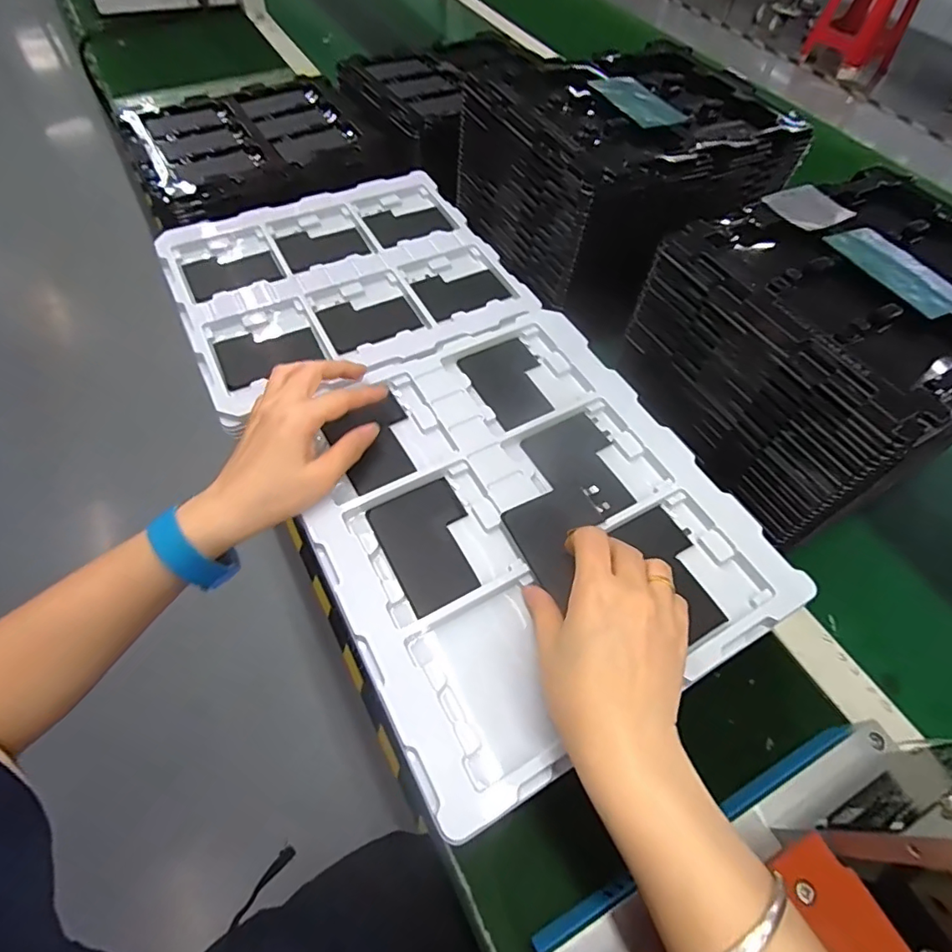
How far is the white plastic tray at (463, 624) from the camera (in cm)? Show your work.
Edge pixels: (441, 320), (694, 684)
Real size ~ 32.1 cm
Size in the image = sqrt((694 - 441)**2 + (684 - 320)**2) = 443 px
Focal length ~ 520 px
Distance from the camera = focal length * real size / size in the image = 520 * 32.1 / 443 = 37.7 cm
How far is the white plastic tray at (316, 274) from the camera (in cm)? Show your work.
Edge pixels: (191, 346), (490, 246)
Real size ~ 32.2 cm
Size in the image = sqrt((490 - 191)**2 + (346 - 246)**2) = 315 px
Distance from the camera = focal length * real size / size in the image = 520 * 32.2 / 315 = 53.2 cm
